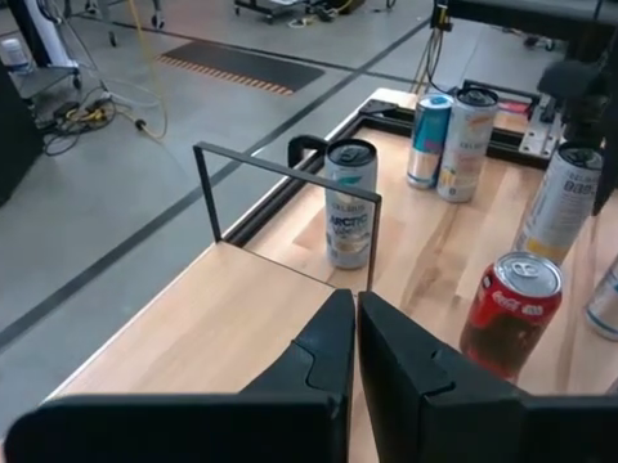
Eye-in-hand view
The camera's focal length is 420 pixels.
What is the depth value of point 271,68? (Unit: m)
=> 3.282 metres
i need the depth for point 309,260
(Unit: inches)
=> 21.4 inches
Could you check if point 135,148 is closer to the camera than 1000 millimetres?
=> Nope
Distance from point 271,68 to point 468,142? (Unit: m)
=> 3.007 metres
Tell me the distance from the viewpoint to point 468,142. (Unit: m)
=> 0.554 metres
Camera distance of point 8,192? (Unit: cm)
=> 215.5 centimetres
